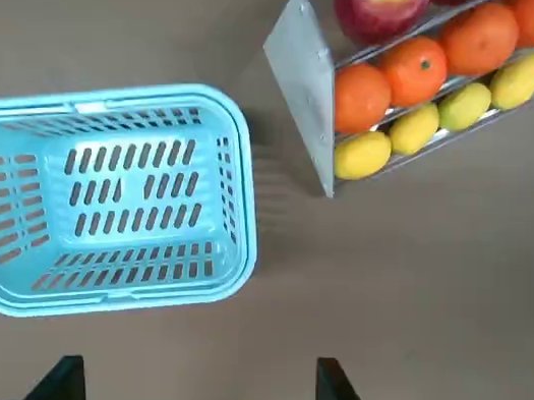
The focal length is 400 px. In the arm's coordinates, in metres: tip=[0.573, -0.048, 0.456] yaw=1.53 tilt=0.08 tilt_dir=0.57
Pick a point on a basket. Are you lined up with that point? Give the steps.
Basket: pixel (242, 189)
Where the gripper would land: (208, 211)
Error right in the picture ≈ 0.037 m
Error up in the picture ≈ 0.046 m
Picture right, in the arm's axes = (cos(yaw), sin(yaw)) = (cos(1.53), sin(1.53)) = (0.041, 0.999)
Picture up, in the arm's axes = (-sin(yaw), cos(yaw)) = (-0.999, 0.041)
Move = error right · picture right + error up · picture up = 0.037 · (0.041, 0.999) + 0.046 · (-0.999, 0.041) = (-0.044, 0.039) m
Goal = tip + move = (0.573, -0.048) + (-0.044, 0.039) = (0.529, -0.009) m
Length of the move = √((-0.044)² + 0.039²) = 0.059 m
Lined up (within 0.02 m)? 0.059 ≥ 0.02, so no
